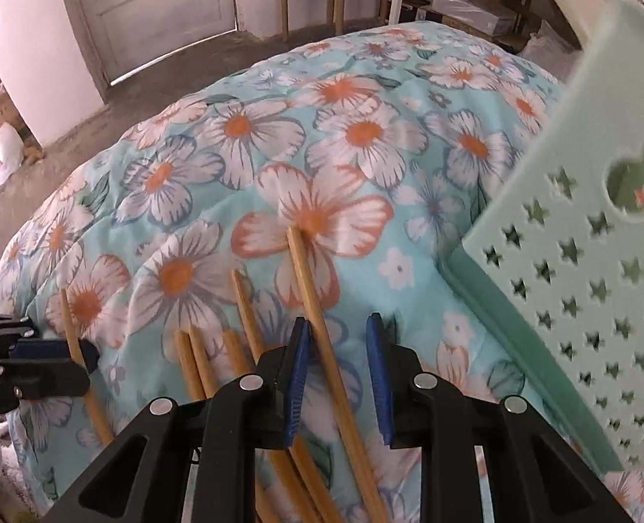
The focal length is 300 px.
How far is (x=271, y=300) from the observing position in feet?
0.419

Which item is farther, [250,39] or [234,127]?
[250,39]

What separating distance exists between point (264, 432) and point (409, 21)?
1.905 meters

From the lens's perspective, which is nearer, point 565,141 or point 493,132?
point 565,141

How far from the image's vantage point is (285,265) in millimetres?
135

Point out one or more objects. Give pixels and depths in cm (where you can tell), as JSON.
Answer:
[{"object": "mint green perforated holder", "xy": [633, 272]}, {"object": "long chopstick", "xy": [320, 316], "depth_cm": 12.3}]

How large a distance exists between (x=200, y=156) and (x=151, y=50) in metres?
1.645

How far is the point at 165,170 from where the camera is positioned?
15.2cm

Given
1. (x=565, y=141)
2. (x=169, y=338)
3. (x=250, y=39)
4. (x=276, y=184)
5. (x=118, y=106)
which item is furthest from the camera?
(x=250, y=39)

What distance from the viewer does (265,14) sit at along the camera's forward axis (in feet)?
3.653

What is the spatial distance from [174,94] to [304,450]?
133.0cm

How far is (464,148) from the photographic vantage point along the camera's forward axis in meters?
0.158

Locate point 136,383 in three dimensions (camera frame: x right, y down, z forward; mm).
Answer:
(-84, 55, 109)

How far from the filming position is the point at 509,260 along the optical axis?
10.4 centimetres

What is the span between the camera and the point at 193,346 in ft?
0.382

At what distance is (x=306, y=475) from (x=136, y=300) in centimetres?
10.8

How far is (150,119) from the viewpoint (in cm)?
19.3

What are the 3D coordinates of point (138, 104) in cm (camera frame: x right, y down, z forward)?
(-80.1, -66.4, 99.1)
